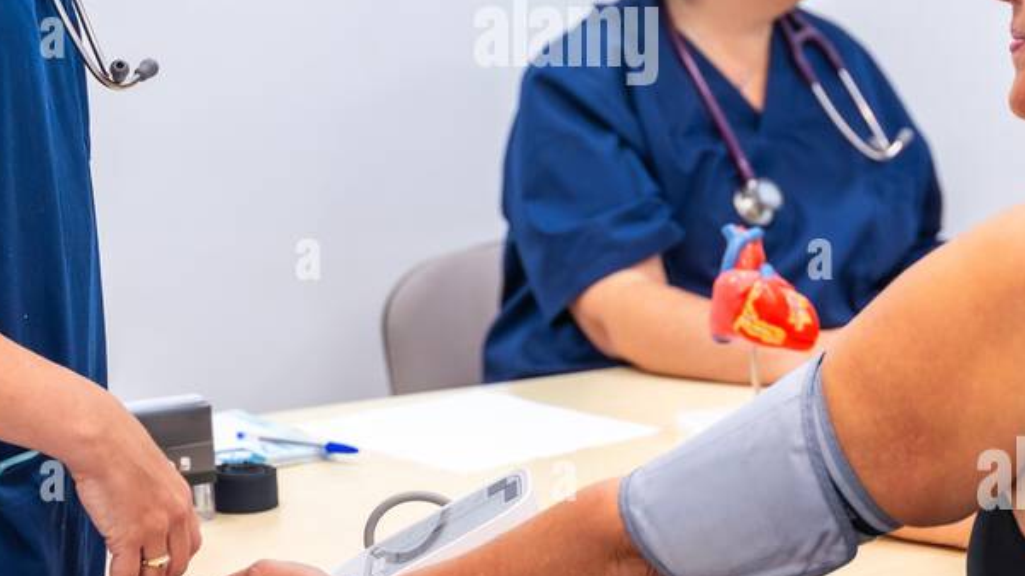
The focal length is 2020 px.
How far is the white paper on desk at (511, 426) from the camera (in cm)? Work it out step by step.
Opposite edges: (359, 451), (639, 423)
Actual span ≈ 30.9 cm
Span in the image = sqrt((639 - 359)^2 + (451 - 423)^2) = 281 px
Distance = focal length * actual span / span in the image = 2020 * 30.9 / 281 = 222.1 cm
